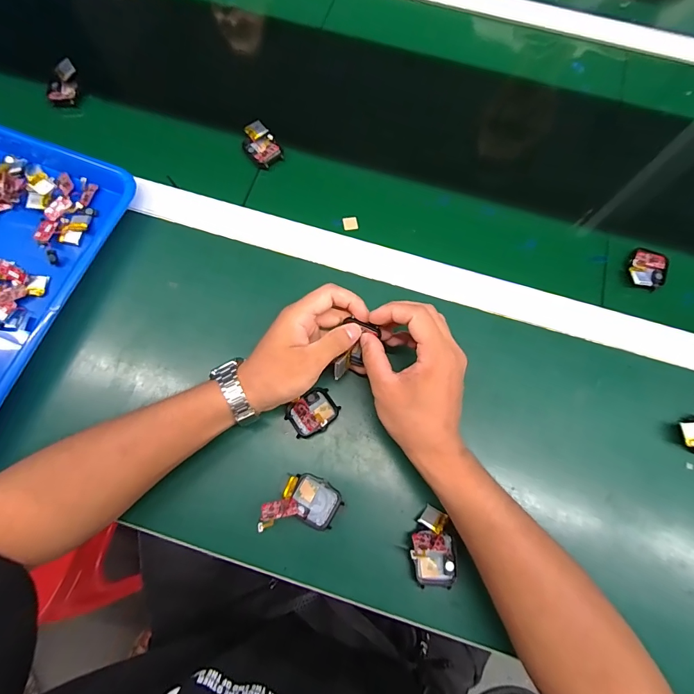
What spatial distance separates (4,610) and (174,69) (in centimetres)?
132.0

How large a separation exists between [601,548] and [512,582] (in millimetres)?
124

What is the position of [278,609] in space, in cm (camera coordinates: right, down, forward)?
(-7.4, 27.9, 40.7)

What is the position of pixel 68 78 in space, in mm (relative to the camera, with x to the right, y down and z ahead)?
(-341, -328, 468)

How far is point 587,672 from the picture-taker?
10.25 inches

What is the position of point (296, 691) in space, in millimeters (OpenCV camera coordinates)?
(-39, 265, 294)

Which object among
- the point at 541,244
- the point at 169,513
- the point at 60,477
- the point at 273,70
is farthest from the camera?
the point at 273,70

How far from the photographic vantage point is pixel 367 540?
344 mm

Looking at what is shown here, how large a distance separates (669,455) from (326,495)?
328 mm

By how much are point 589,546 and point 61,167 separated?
0.666m

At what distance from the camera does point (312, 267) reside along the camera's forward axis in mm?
419

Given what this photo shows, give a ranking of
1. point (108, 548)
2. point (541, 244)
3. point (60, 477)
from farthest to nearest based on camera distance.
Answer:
point (108, 548) > point (541, 244) > point (60, 477)

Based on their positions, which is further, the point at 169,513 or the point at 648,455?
the point at 648,455

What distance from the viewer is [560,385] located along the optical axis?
0.392 meters

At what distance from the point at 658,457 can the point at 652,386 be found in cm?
6.9

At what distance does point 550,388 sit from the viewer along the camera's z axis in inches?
15.40

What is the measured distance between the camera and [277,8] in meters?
1.010

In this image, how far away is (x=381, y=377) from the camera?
310 millimetres

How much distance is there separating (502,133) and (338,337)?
97.4 centimetres

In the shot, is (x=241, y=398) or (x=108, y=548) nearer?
(x=241, y=398)

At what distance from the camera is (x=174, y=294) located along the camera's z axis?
0.399m

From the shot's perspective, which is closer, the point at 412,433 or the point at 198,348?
the point at 412,433

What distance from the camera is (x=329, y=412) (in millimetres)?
369
